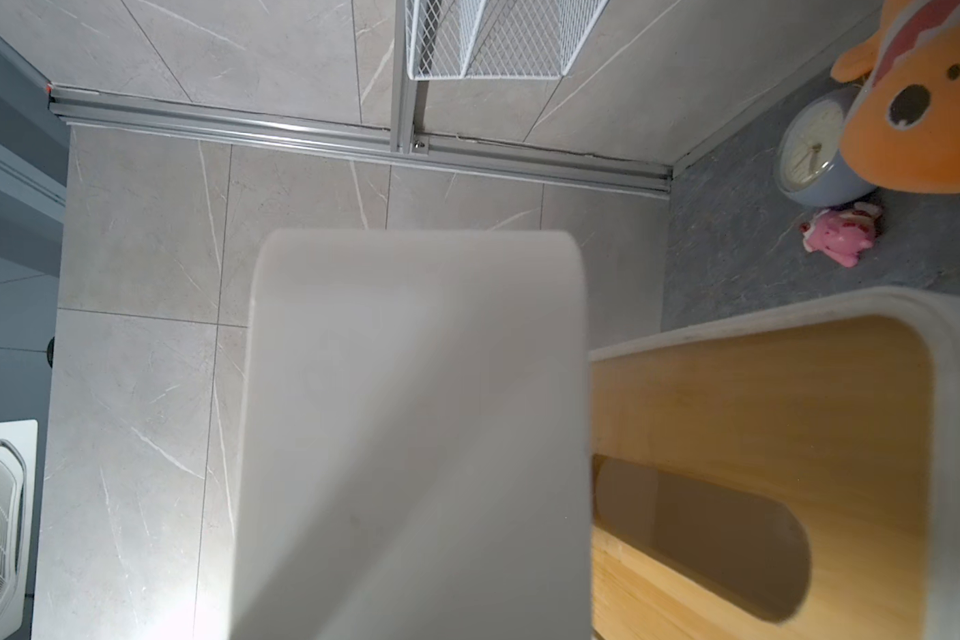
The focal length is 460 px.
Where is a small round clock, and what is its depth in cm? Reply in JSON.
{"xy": [817, 179], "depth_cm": 39.2}
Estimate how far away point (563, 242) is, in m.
0.072
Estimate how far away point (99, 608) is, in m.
0.707
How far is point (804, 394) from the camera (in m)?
0.112
